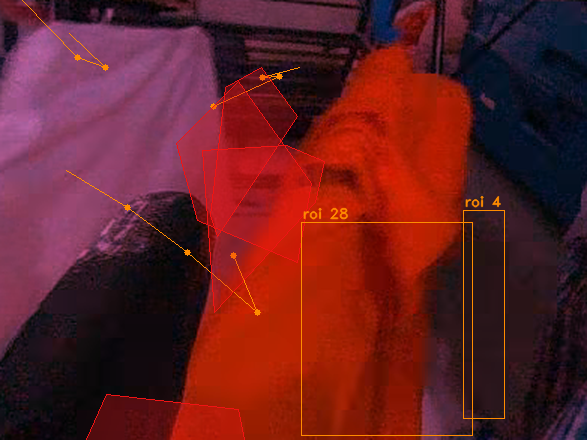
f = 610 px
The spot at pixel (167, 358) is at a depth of 83 mm.
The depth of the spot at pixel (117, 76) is 351 mm.
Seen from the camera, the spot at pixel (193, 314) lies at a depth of 94 mm.
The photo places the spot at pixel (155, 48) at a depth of 370 mm.
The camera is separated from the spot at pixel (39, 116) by 321 mm.
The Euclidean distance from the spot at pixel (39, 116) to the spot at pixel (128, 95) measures 51 mm.
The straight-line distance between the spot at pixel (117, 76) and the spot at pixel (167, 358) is 296 mm.
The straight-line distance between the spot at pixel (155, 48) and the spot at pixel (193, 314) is 306 mm.
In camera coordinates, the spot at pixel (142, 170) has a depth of 362 mm.
